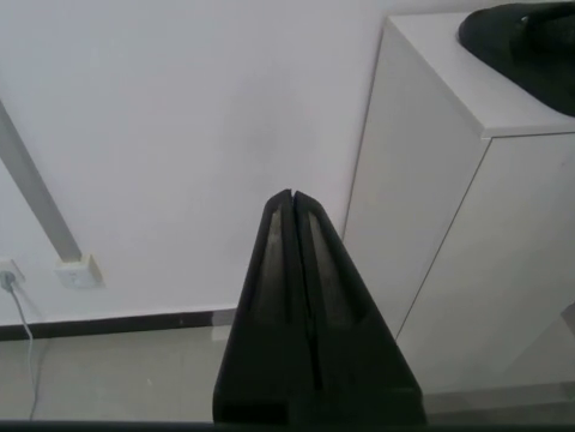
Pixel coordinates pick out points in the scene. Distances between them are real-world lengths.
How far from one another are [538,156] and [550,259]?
7.62 inches

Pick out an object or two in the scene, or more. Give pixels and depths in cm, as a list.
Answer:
- white cabinet (430, 216): 44.5 cm

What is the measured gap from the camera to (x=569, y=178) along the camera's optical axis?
0.384 metres

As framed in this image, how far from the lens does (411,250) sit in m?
0.504

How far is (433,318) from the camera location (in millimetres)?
556

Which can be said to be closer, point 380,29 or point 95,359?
point 380,29

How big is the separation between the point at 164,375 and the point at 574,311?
3.081ft

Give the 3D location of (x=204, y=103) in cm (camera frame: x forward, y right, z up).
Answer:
(59.0, -12.5, 16.8)

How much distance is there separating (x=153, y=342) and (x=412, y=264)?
73.9 cm

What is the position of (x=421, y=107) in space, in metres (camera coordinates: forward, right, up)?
(0.442, 0.145, 0.118)

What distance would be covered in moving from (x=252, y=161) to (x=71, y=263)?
1.428 ft

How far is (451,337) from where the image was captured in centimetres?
61.4

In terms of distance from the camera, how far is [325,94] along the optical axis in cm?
60.2

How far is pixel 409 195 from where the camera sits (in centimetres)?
49.7

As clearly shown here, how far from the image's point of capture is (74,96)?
0.556 metres

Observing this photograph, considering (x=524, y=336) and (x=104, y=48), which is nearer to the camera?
(x=104, y=48)

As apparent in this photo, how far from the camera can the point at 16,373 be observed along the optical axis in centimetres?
92.0

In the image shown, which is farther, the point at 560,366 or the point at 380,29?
the point at 560,366
